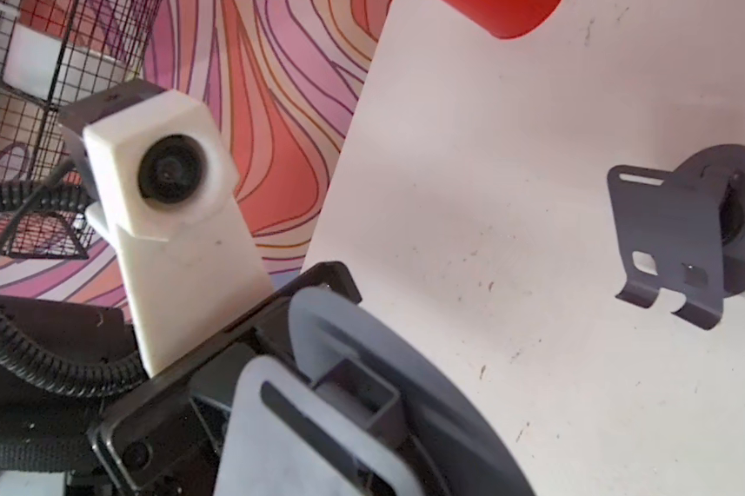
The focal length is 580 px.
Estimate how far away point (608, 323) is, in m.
0.39
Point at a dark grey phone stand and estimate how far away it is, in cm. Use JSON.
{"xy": [708, 221], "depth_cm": 29.5}
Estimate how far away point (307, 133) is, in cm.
76.7
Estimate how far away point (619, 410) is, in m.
0.38
